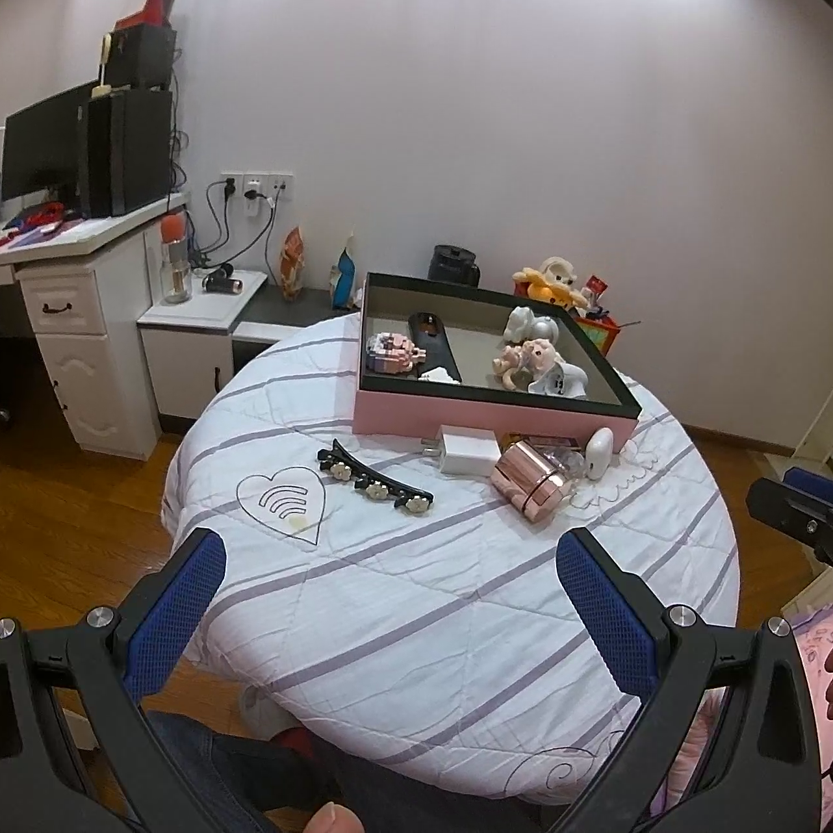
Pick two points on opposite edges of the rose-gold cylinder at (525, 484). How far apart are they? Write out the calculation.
True size ≈ 4.2 cm
Opposite edges: (510, 501), (548, 461)
Size in pixels = √((548 − 510)² + (501 − 461)²) = 55 px
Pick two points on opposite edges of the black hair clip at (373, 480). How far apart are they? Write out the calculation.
True size ≈ 9.3 cm
Opposite edges: (320, 450), (426, 510)
Size in pixels = √((426 − 320)² + (510 − 450)²) = 122 px
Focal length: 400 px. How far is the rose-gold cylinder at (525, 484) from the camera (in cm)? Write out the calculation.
Distance = focal length × true size / size in pixels = 400 × 4.2 / 55 = 30.5 cm
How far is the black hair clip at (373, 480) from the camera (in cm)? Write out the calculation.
Distance = focal length × true size / size in pixels = 400 × 9.3 / 122 = 30.5 cm
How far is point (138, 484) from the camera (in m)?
1.05
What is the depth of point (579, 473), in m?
0.33
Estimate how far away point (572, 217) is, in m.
1.10
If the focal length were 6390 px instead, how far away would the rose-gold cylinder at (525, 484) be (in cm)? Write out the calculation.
Distance = focal length × true size / size in pixels = 6390 × 4.2 / 55 = 488.0 cm
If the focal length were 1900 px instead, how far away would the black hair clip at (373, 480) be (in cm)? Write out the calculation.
Distance = focal length × true size / size in pixels = 1900 × 9.3 / 122 = 144.8 cm
